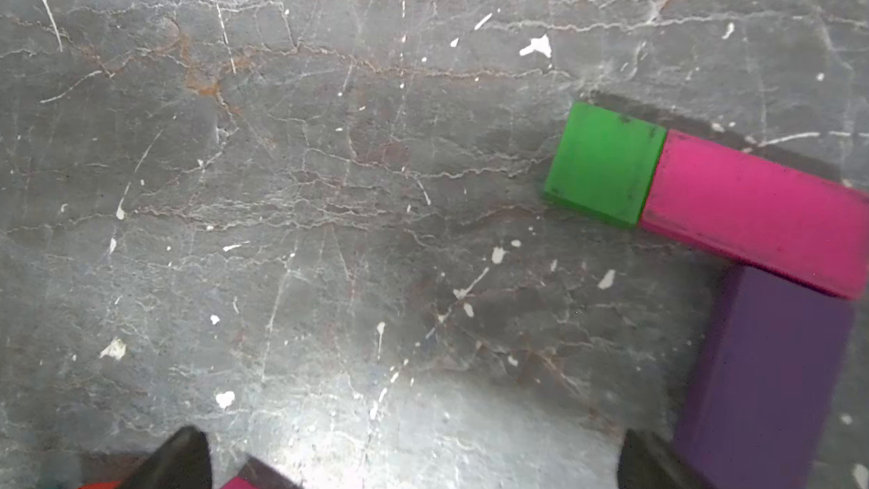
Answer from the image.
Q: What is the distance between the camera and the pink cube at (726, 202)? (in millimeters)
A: 139 millimeters
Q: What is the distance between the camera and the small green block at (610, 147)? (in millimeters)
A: 147 millimeters
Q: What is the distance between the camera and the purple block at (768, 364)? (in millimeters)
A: 131 millimeters
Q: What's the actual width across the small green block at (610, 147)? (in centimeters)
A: 2.9 centimeters
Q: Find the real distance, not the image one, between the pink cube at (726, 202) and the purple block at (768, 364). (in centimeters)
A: 4.3 centimeters
